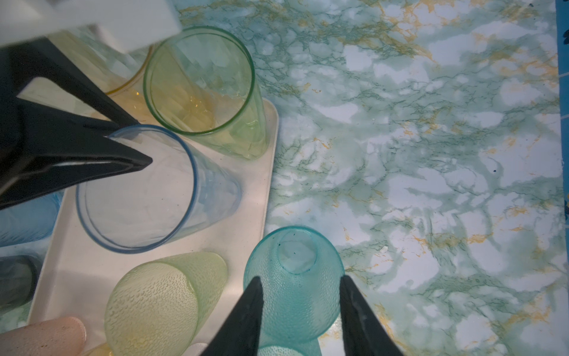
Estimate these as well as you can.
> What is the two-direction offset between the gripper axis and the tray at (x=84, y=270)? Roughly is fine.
Left: 11 in, down: 5 in
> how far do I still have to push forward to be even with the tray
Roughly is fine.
4 in
